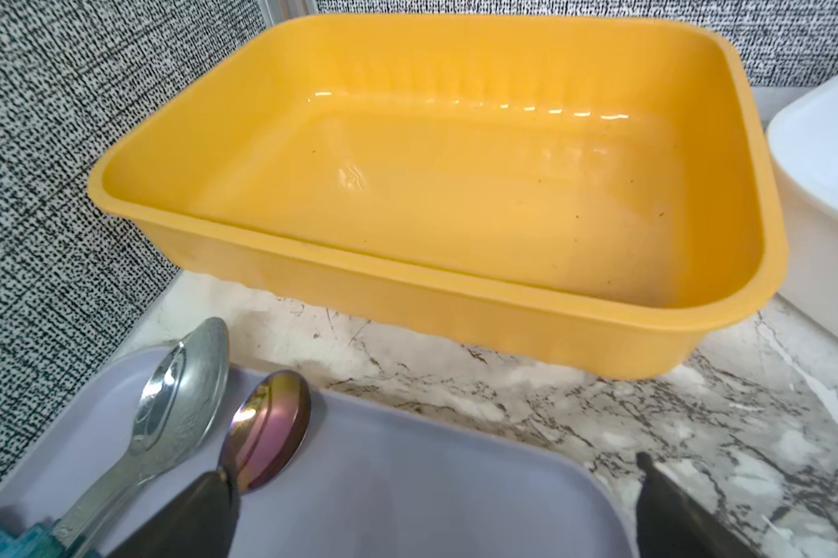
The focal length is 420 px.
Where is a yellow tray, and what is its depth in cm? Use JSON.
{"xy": [507, 185], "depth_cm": 28.6}
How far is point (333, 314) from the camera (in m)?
0.24
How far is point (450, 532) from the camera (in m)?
0.16
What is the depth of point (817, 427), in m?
0.18
